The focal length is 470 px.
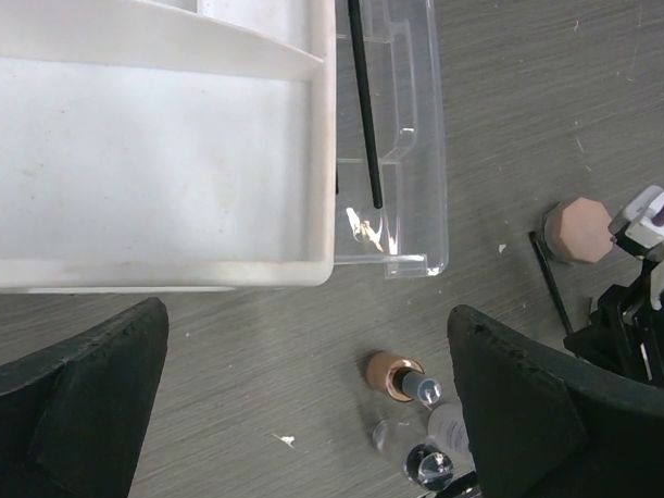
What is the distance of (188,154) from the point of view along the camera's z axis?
210 millimetres

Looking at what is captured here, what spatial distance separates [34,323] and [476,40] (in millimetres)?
499

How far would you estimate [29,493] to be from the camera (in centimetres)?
7.4

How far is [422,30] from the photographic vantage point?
277 millimetres

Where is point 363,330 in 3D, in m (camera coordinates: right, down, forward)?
(0.029, 0.075, 0.437)

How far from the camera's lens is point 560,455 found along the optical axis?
0.082m

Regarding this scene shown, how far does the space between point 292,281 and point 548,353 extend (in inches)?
4.16

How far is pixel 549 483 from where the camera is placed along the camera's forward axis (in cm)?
8.6

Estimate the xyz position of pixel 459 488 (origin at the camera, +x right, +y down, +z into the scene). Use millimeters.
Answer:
(121, 229, 448)

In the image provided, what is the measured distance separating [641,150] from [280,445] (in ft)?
1.661

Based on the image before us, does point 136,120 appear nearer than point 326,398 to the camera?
Yes

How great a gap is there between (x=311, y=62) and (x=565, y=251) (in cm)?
36.7

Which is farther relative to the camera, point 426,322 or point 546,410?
point 426,322

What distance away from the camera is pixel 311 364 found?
0.422 meters

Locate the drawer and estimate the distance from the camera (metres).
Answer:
(425, 122), 0.272 metres

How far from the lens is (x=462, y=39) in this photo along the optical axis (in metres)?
0.495

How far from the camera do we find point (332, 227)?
20.1 centimetres

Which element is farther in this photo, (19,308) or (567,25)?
(567,25)
